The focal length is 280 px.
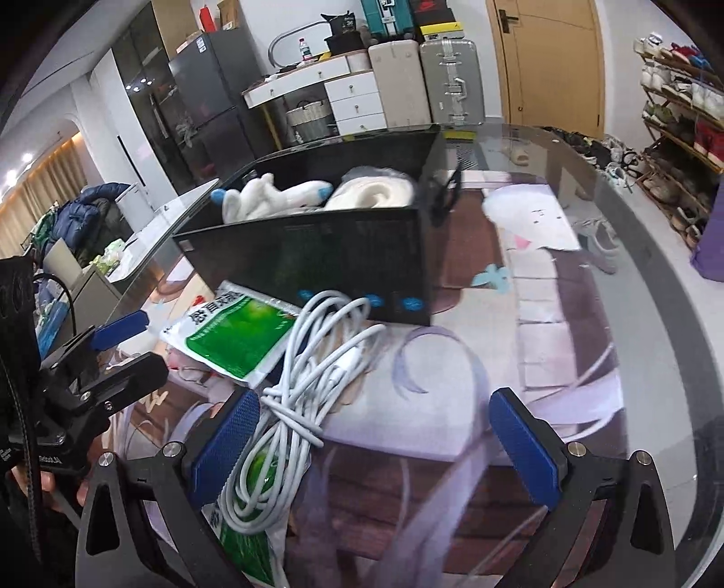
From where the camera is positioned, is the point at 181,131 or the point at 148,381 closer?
the point at 148,381

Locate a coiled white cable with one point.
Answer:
[307,402]

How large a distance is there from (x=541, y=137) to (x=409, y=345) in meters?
0.465

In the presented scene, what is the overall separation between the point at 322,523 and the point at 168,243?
0.487m

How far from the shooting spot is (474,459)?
104 mm

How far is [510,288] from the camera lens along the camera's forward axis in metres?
0.158

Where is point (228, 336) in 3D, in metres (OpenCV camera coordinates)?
(-0.079, 0.012, 0.133)

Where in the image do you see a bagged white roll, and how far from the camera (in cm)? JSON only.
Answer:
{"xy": [375, 190], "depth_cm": 18.0}

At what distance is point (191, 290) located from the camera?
24.0cm

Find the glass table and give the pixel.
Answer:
(656,316)

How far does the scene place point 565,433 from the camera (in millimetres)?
98

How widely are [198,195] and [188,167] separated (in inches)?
75.79

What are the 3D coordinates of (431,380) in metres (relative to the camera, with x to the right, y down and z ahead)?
(0.028, 0.033, 0.133)

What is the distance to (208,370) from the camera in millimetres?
166

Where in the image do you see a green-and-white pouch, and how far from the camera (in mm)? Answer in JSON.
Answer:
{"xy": [235, 334], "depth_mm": 136}

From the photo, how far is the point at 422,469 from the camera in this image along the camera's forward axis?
4.20 inches

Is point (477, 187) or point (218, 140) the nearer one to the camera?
point (477, 187)

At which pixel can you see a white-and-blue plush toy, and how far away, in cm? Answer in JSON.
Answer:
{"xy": [272, 198], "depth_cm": 18.7}

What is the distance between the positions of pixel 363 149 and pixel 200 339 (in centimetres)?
17.5

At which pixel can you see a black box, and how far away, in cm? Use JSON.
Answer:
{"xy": [344, 262], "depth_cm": 13.0}

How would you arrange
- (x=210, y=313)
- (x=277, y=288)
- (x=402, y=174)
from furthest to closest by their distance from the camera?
(x=402, y=174), (x=277, y=288), (x=210, y=313)

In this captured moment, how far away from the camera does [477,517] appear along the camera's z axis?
0.284ft

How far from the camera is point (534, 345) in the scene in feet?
0.430
